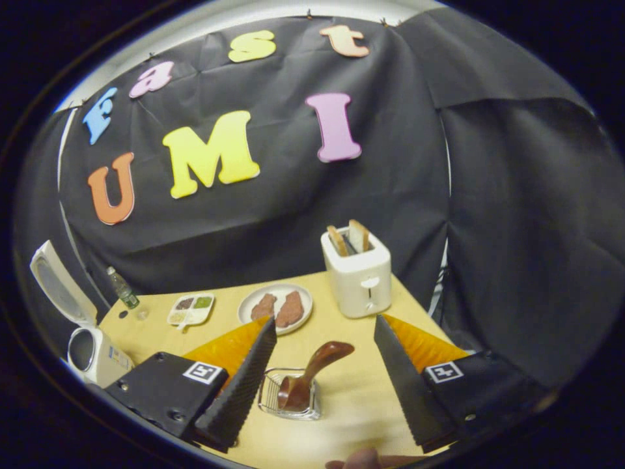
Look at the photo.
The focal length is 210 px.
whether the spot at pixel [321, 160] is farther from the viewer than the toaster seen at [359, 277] Yes.
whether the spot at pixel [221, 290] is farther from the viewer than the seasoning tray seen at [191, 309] Yes.
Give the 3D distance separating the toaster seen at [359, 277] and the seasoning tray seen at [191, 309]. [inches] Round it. 21 inches.
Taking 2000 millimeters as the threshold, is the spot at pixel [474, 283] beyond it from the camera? No.
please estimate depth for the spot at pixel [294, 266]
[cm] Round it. 81 centimeters.
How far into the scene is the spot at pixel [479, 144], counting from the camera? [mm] 516 millimeters.
